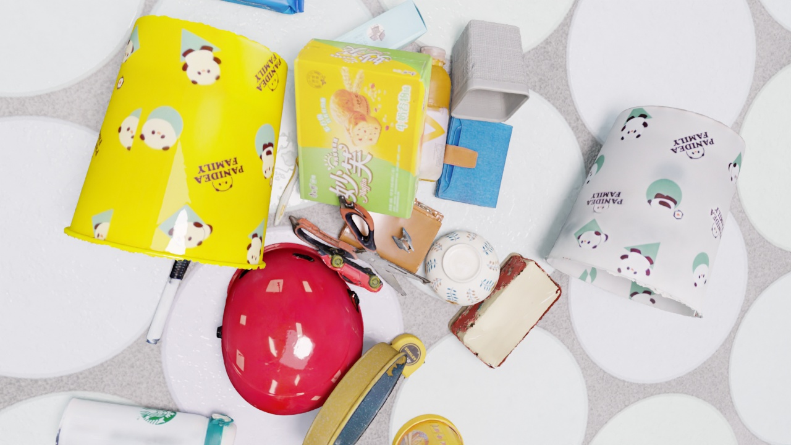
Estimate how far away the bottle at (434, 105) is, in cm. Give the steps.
Edges: (435, 47), (433, 181)
True size ≈ 19.4 cm
Apparent size = sqrt((435 - 433)^2 + (181 - 47)^2) = 134 px
Focal length ≈ 570 px
Distance = focal length * true size / apparent size = 570 * 19.4 / 134 = 82.5 cm
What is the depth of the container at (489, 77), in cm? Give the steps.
Edges: (490, 22), (490, 122)
True size ≈ 14.3 cm
Apparent size = 122 - 22 = 100 px
Distance = focal length * true size / apparent size = 570 * 14.3 / 100 = 81.5 cm
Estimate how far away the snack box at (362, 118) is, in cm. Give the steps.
Edges: (369, 46), (369, 211)
True size ≈ 21.2 cm
Apparent size = 211 - 46 = 165 px
Distance = focal length * true size / apparent size = 570 * 21.2 / 165 = 73.2 cm
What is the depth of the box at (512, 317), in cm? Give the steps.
Edges: (541, 268), (469, 349)
True size ≈ 16.9 cm
Apparent size = sqrt((541 - 469)^2 + (349 - 268)^2) = 108 px
Distance = focal length * true size / apparent size = 570 * 16.9 / 108 = 89.2 cm
